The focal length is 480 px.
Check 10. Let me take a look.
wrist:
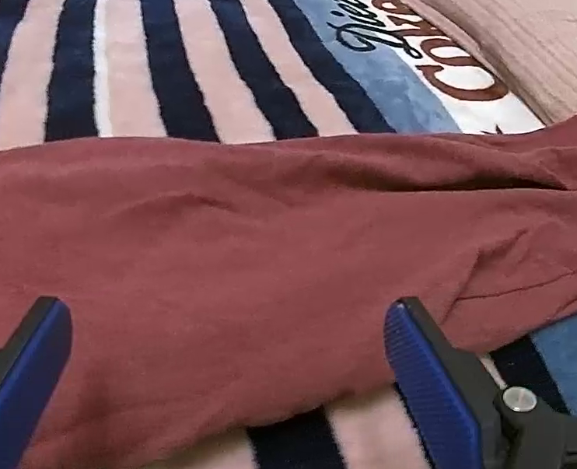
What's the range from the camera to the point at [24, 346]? 88mm.
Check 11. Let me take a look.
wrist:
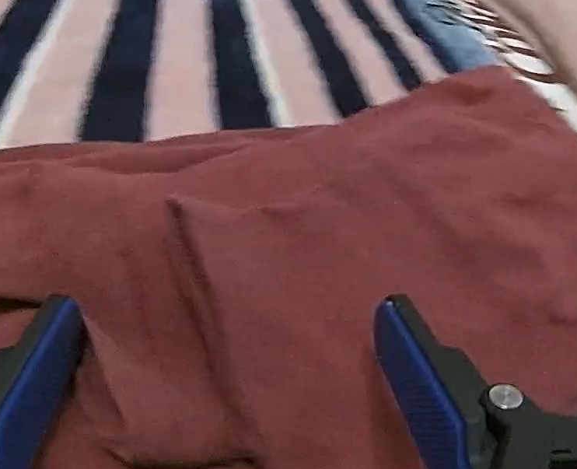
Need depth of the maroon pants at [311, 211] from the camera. About 166mm.
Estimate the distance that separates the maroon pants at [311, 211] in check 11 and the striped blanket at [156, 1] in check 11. Somewhere around 234mm.
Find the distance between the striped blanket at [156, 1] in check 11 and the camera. It's 305mm away.
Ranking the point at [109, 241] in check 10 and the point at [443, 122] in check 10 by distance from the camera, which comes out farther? The point at [443, 122] in check 10 is the farther one.
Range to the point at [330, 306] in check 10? Roughly 190mm from the viewpoint.
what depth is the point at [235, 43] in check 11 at It's about 296mm away.
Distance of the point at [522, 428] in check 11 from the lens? About 70mm from the camera.
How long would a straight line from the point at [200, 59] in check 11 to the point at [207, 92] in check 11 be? approx 35mm
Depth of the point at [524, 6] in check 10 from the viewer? About 422mm.
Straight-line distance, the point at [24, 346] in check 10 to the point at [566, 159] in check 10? roughly 345mm
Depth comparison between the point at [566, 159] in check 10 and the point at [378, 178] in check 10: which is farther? The point at [566, 159] in check 10, I'd say.
